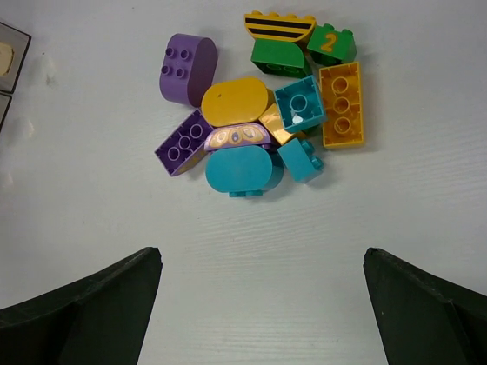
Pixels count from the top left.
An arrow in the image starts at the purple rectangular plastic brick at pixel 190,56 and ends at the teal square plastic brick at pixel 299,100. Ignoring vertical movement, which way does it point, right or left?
right
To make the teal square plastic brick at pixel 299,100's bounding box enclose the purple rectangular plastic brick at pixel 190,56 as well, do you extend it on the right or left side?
left
